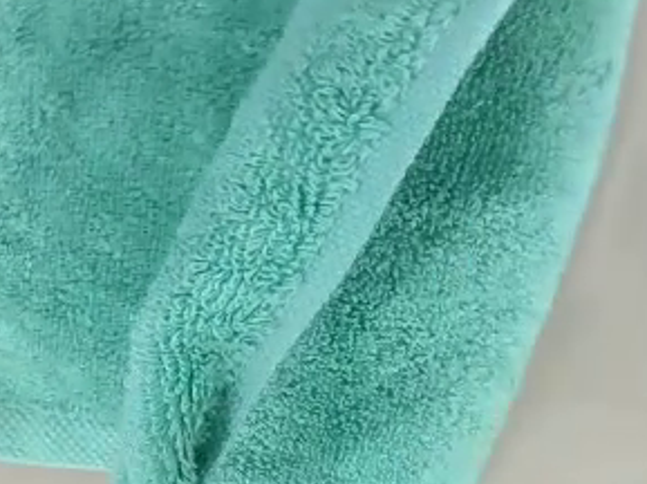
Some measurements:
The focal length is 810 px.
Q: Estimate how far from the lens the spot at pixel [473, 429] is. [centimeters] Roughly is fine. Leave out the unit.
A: 23
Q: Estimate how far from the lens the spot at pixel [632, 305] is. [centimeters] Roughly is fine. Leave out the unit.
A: 23
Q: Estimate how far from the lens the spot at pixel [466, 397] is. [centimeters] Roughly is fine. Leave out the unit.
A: 22
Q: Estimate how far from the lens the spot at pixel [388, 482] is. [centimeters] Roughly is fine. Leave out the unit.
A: 23
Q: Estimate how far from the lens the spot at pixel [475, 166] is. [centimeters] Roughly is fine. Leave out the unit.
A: 20
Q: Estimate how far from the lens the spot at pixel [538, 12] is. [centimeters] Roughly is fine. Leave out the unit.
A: 19
